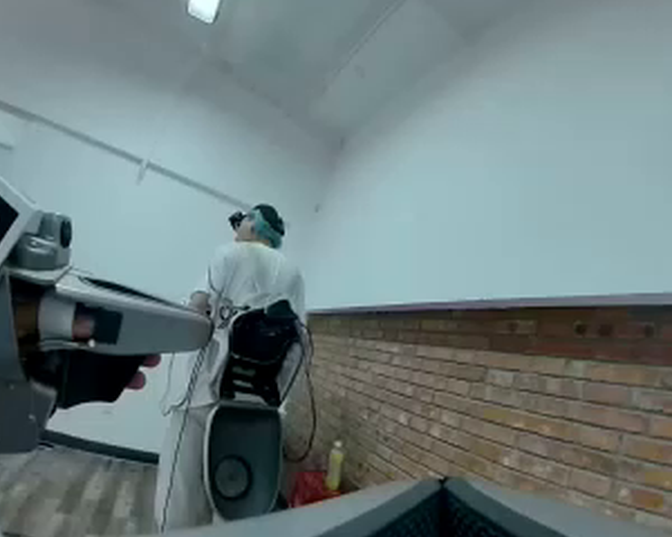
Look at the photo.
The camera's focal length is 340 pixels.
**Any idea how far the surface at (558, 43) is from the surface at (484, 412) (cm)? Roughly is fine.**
That's roughly 143 cm.

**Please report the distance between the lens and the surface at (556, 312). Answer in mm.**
It's about 842 mm away.

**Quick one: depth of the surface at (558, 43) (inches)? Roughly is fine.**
Roughly 40 in.

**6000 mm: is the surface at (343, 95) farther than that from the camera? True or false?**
False

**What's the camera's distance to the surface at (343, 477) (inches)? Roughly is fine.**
62 in from the camera.

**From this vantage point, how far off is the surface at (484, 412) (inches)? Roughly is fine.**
Close to 37 in.

